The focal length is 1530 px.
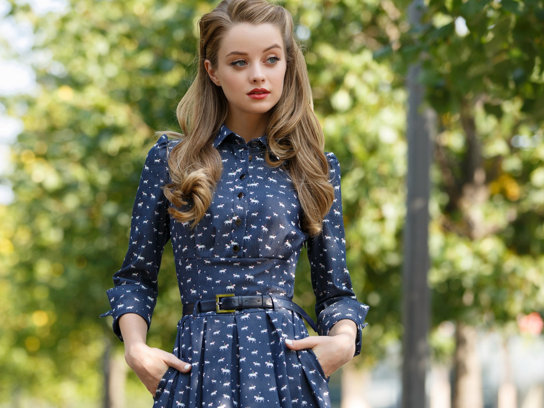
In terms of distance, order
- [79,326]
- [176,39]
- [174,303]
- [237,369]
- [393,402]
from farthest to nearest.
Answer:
1. [393,402]
2. [79,326]
3. [174,303]
4. [176,39]
5. [237,369]

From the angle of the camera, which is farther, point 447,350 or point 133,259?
point 447,350

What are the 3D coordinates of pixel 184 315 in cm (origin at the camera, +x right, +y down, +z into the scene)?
(-24, 30, 414)

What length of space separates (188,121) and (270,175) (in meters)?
0.43

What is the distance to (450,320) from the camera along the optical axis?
620 inches

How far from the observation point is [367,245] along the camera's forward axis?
1419 centimetres

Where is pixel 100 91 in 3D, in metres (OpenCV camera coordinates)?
(-1.91, -1.25, 17.04)

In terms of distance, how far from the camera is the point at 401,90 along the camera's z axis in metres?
14.6

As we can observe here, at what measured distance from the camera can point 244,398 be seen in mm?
3783

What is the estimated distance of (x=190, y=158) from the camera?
4.21m

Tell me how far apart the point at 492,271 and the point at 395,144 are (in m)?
1.84

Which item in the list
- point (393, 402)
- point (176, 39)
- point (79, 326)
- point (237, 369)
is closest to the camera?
point (237, 369)

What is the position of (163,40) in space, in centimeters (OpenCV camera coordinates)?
(-108, -163, 1528)

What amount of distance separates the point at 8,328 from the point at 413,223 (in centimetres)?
2644

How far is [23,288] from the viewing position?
22.8 metres

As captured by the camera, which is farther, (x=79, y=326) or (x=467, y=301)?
(x=79, y=326)

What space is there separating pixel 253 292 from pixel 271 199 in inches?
11.0

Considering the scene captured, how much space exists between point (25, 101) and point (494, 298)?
5.81m

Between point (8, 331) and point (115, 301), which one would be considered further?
point (8, 331)

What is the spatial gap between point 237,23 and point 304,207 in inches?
21.4

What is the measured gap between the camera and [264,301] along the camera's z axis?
399 centimetres

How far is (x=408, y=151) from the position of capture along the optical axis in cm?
1193

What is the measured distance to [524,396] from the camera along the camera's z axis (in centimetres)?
5635
